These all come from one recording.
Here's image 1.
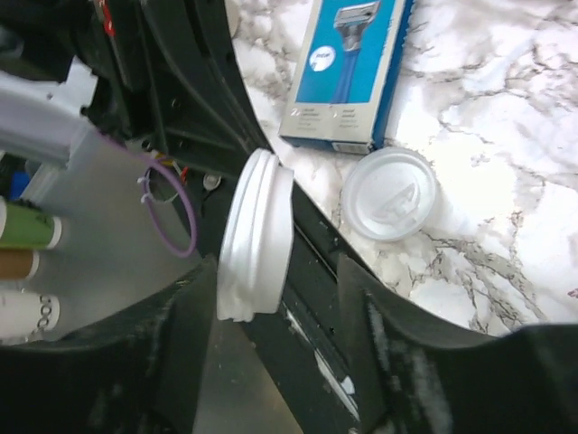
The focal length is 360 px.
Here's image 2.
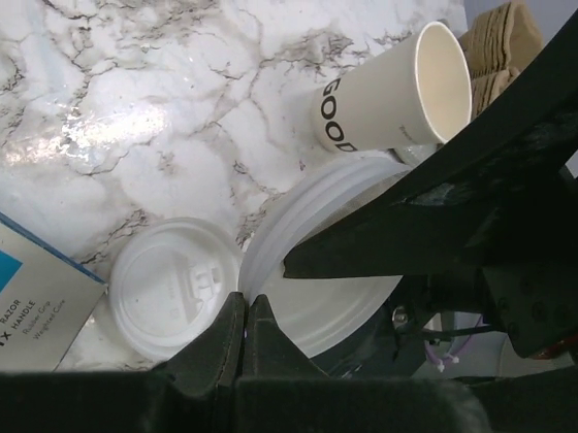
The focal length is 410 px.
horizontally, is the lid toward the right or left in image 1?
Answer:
Right
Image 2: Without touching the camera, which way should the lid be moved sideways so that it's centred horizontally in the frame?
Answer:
Right
